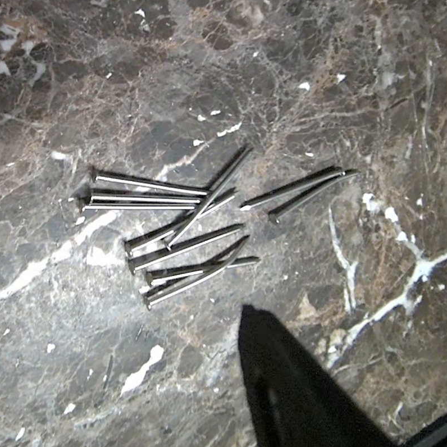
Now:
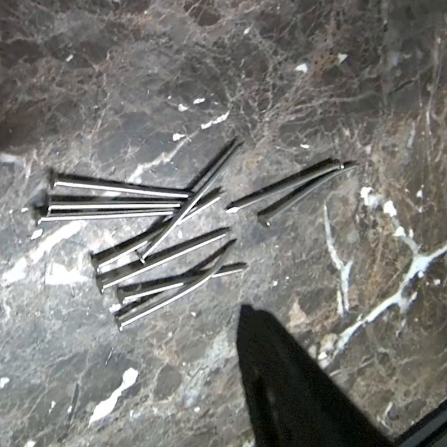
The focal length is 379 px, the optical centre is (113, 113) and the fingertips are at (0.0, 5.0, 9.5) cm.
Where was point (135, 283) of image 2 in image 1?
[161, 269]
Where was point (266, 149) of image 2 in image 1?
[275, 155]
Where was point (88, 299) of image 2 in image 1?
[121, 279]
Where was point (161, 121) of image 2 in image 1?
[183, 129]
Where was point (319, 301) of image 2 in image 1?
[327, 297]
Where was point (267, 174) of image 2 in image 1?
[275, 178]
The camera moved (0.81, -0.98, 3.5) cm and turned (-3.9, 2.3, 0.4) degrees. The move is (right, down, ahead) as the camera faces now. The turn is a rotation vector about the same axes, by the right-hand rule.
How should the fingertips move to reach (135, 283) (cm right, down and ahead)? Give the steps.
In image 1: (161, 269)
Lens distortion: small
Without the rotation = (161, 269) rotated by (3.9, -2.3, -0.4) degrees = (146, 239)
Shift in y = 239 - 283 = -44 px
Pixels from centre = 239 - 113 = 126 px
Depth = (focal length × move down - pixels from centre × move ahead) / shift = (379 × (-0.98) - 126 × 3.5) / (-44) = (-371.42 - 441) / (-44) = -812.42 / (-44) = 18.5 cm
Right of the camera ≈ 1.0 cm
Down from the camera ≈ 7.8 cm
From the fingertips = (right, down, depth) - fingertips = (1.0, 7.8, 18.5) - (0.0, 5.0, 9.5) = (1.0, 2.8, 9.0) cm
Between the fingers? no
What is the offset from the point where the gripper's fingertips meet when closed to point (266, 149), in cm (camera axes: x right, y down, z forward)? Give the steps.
In image 1: (275, 155)
Lens distortion: small
Without the rotation = (275, 155) rotated by (3.9, -2.3, -0.4) degrees = (257, 128)
Shift in y = 128 - 149 = -21 px
Pixels from centre = 128 - 113 = 15 px
Depth = (focal length × move down - pixels from centre × move ahead) / shift = (379 × (-0.98) - 15 × 3.5) / (-21) = (-371.42 - 52.5) / (-21) = -423.92 / (-21) = 20.2 cm
Right of the camera = (x - centre x) × depth / focal length = (266 - 113) × 20.2 / 379 = 8.2 cm
Down from the camera = (y - centre y) × depth / focal length = (149 - 113) × 20.2 / 379 = 1.9 cm
From the fingertips = (right, down, depth) - fingertips = (8.2, 1.9, 20.2) - (0.0, 5.0, 9.5) = (8.2, -3.1, 10.7) cm
Between the fingers? no
